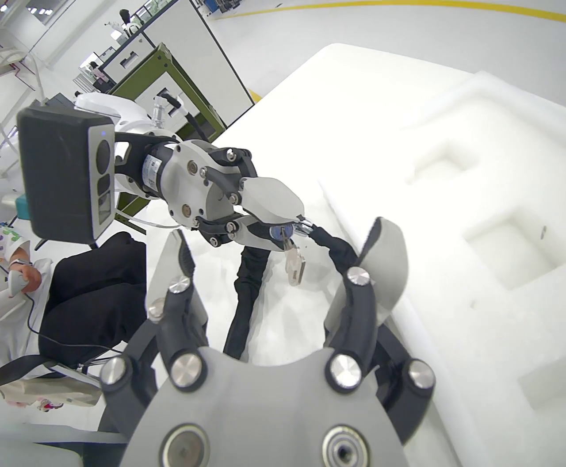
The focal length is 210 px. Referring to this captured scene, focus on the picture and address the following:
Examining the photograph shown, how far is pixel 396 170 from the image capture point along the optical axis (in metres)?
0.21

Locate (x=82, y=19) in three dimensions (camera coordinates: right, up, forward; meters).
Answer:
(-3.819, 4.111, 3.631)

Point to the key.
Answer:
(296, 265)

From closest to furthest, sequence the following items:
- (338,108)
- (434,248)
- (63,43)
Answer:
(434,248) < (338,108) < (63,43)

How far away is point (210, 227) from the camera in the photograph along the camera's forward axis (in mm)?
177

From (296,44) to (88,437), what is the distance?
107.06 inches

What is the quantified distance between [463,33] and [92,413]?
293.4 cm

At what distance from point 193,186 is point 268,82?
2032 millimetres

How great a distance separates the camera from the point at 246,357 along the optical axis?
0.24 metres

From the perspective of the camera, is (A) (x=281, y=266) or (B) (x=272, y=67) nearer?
(A) (x=281, y=266)

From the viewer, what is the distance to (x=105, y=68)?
3.568 feet

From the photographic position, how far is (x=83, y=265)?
62.6 cm

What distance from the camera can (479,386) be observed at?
11.7cm

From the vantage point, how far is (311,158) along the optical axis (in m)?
0.32

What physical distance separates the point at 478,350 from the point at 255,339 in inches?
7.80

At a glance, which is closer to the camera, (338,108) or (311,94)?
(338,108)

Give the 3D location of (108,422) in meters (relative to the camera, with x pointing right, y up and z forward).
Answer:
(-0.477, -0.555, 0.552)

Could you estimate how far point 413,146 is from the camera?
0.21m
